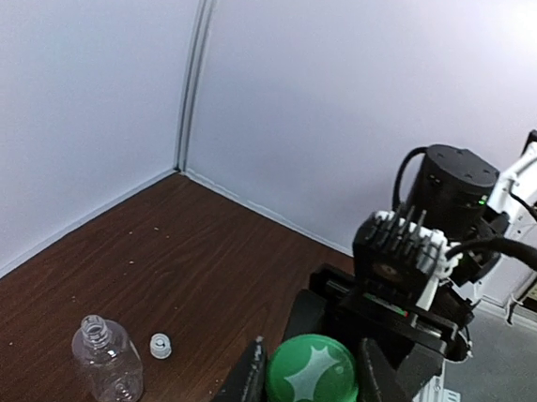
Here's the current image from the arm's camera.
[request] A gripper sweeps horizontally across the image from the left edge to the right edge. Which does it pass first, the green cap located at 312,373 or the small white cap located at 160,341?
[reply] the small white cap
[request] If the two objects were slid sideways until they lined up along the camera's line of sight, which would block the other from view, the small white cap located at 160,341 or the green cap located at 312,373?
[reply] the green cap
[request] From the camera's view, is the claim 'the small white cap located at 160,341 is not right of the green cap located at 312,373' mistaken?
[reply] no
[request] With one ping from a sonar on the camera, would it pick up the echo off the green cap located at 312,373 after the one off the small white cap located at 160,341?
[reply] no
